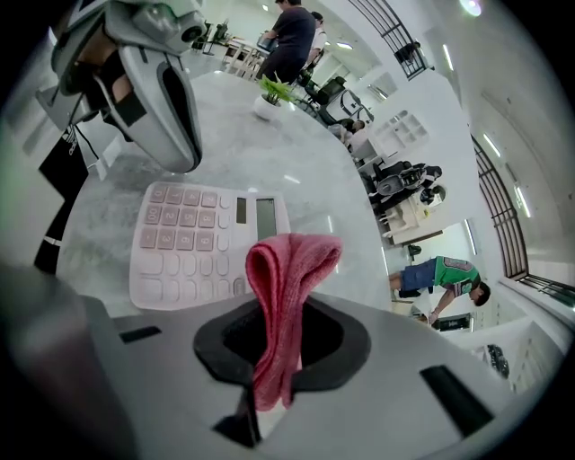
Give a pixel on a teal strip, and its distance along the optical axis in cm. Can't see any teal strip
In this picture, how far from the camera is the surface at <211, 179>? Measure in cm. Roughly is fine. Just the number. 16
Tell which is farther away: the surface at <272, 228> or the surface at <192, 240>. surface at <272, 228>
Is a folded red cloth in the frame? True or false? True
